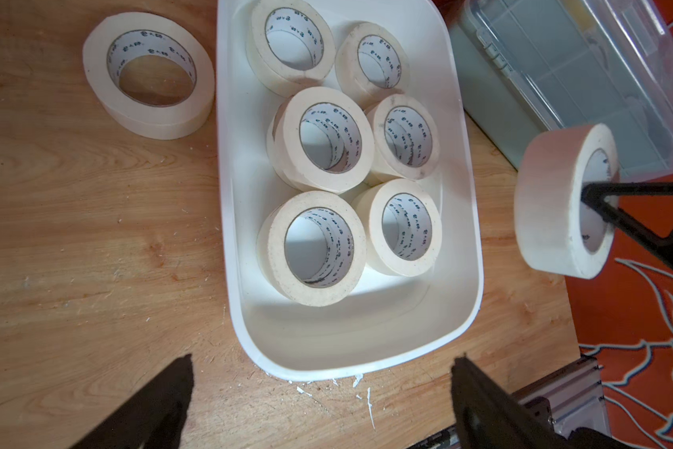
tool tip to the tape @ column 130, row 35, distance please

35 centimeters.

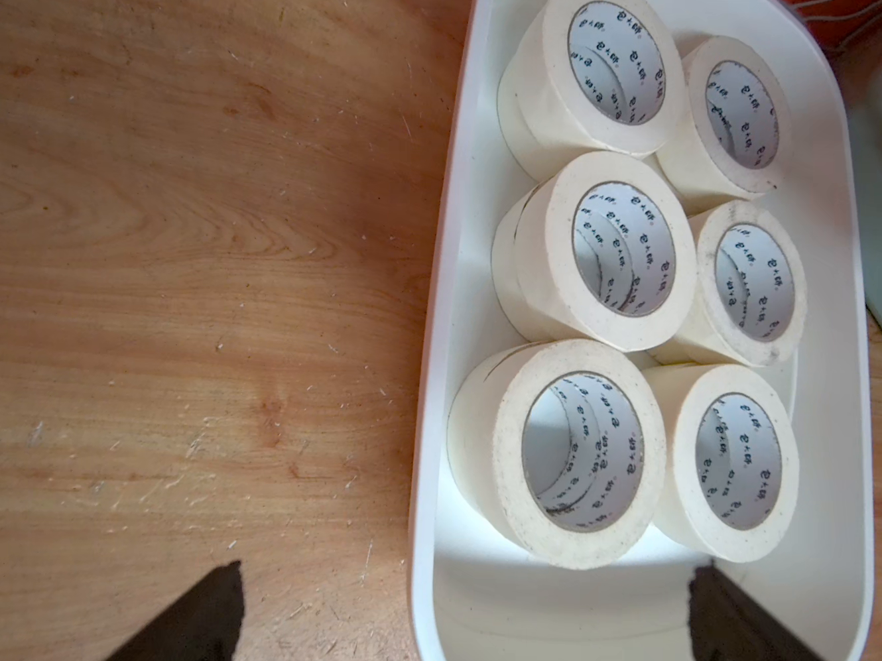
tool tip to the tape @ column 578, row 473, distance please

22 centimeters.

